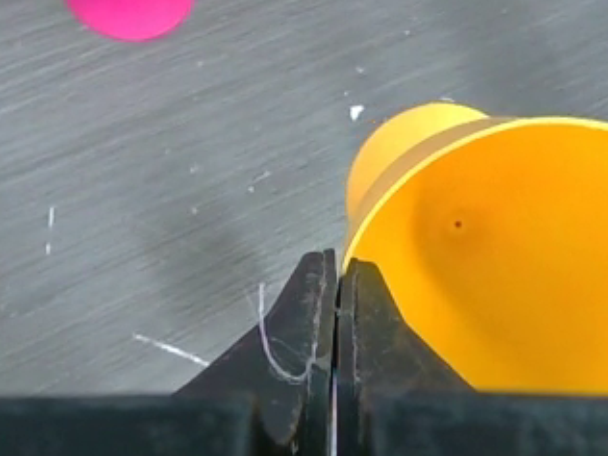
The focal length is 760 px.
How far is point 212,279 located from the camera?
1.361 ft

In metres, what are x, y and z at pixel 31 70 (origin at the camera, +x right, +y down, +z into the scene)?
(-0.145, -0.084, 0.404)

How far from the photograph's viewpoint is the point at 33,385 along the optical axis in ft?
1.254

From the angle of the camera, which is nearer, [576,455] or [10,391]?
[576,455]

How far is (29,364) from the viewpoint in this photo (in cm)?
38.2

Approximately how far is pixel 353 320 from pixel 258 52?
1.173 feet

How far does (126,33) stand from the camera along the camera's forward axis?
0.421 metres

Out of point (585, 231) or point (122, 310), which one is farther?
point (122, 310)

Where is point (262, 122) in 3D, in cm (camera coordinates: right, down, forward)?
(-2.4, -6.2, 43.8)

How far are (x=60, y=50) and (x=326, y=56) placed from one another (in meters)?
0.153

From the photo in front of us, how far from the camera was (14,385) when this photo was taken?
37.8 cm

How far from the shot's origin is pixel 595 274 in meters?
0.175

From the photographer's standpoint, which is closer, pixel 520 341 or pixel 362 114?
pixel 520 341

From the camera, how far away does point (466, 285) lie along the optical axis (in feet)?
0.671

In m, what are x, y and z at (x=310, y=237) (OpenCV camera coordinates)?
(0.004, 0.005, 0.435)

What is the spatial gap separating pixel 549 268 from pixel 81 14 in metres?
0.319

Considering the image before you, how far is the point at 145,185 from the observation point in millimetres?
412

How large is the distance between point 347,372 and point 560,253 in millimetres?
111

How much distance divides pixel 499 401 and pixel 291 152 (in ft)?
1.341

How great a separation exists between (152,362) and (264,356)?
31.8 centimetres

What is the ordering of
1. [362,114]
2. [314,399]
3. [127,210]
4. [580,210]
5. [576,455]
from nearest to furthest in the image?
[576,455] < [314,399] < [580,210] < [127,210] < [362,114]

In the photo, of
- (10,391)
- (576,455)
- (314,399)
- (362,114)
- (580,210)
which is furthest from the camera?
(362,114)

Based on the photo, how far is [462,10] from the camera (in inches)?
19.33
